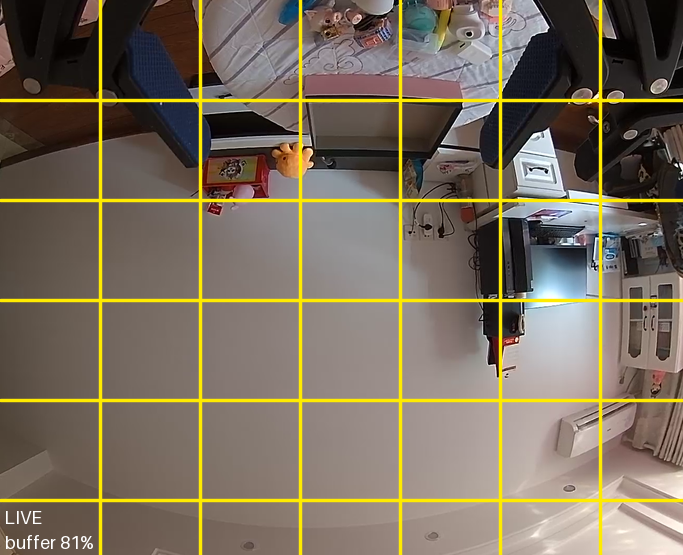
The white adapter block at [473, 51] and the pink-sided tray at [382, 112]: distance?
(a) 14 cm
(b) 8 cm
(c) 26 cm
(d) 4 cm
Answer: (c)
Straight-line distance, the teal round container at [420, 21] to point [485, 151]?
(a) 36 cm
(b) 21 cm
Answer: (a)
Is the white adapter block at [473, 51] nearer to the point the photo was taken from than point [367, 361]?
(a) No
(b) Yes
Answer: (b)
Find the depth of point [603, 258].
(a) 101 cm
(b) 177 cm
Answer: (b)
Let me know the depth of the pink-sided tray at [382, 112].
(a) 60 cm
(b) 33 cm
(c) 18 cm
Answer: (a)
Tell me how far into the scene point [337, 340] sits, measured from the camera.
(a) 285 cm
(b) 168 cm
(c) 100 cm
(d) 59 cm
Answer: (b)
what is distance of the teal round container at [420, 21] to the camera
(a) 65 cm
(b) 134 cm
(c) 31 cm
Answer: (c)
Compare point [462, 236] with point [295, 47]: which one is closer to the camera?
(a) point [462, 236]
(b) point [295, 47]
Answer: (b)
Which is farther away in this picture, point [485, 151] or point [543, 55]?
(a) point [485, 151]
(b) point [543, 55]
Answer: (a)
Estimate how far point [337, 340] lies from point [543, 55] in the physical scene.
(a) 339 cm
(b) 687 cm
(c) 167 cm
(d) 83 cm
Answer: (c)
